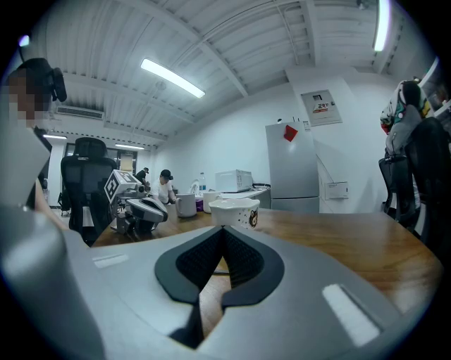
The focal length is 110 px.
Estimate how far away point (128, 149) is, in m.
3.799
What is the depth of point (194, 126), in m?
2.820
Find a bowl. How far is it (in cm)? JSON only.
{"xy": [235, 211], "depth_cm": 16.1}
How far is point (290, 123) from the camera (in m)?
0.968
